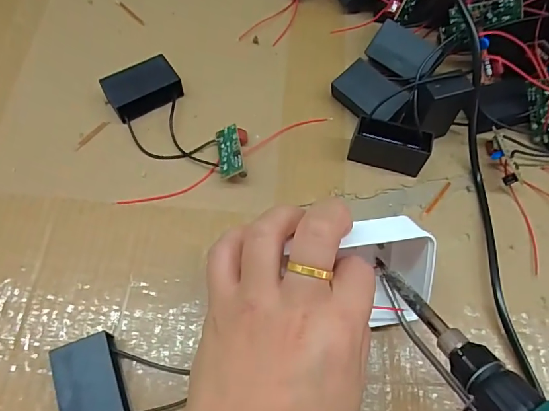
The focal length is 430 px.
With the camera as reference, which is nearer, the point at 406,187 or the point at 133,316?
the point at 133,316

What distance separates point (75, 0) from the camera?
347 mm

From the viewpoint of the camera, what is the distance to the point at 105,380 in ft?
0.67

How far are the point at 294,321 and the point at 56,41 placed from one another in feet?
0.95

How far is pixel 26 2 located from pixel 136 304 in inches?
10.82

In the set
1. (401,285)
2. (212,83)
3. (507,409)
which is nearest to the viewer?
(507,409)

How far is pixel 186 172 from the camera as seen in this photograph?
0.917 feet

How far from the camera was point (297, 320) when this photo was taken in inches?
6.66

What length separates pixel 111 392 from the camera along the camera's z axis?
0.663 ft

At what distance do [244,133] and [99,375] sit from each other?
0.17 m

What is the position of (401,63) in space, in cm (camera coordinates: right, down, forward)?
(9.0, -10.1, 30.3)

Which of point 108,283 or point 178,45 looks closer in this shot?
point 108,283

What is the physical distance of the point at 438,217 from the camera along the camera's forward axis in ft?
0.89

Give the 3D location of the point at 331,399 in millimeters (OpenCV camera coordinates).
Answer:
(22, 77, 169)

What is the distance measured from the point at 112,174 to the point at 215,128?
2.95 inches

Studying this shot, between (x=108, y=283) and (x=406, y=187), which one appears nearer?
(x=108, y=283)

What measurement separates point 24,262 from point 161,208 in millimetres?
83

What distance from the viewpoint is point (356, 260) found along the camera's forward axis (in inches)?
7.80

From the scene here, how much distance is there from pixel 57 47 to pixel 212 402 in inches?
11.22

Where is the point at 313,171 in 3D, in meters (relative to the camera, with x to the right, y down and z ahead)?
(0.026, -0.023, 0.285)

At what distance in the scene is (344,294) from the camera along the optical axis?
0.604ft

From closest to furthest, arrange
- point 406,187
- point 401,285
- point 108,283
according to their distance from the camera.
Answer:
1. point 401,285
2. point 108,283
3. point 406,187

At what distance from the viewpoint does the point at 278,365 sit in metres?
0.17
